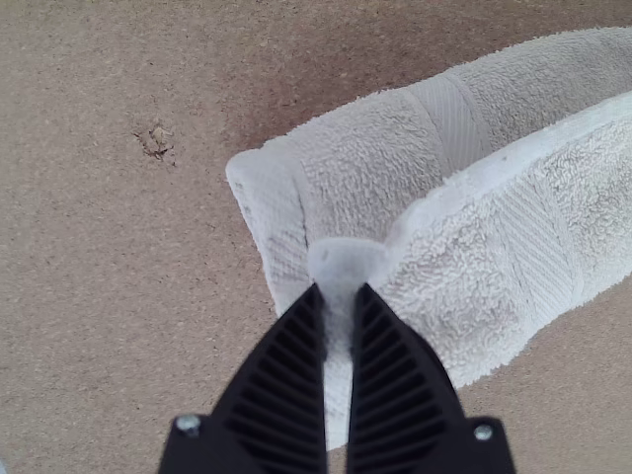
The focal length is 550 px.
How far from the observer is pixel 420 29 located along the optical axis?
205mm

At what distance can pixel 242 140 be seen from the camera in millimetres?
196

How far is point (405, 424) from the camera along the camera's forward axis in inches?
3.71

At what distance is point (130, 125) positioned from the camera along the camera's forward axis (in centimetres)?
18.8

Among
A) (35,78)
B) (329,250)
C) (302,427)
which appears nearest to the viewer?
(302,427)

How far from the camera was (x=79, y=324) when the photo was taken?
0.618 ft

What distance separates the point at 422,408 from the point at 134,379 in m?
0.140

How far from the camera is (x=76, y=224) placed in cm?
18.7

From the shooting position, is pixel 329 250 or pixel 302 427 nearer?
pixel 302 427

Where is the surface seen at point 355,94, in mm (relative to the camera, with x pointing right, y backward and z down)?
(6, -202, -58)

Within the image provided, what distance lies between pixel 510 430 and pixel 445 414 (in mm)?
162

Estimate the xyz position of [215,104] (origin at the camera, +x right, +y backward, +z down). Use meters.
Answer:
(-0.047, -0.194, -0.053)

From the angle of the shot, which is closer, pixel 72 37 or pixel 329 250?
pixel 329 250

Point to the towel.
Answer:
(464, 268)

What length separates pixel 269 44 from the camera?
19.6 centimetres

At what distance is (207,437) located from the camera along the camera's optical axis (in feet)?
0.266

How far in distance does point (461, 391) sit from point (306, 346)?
13.3 centimetres
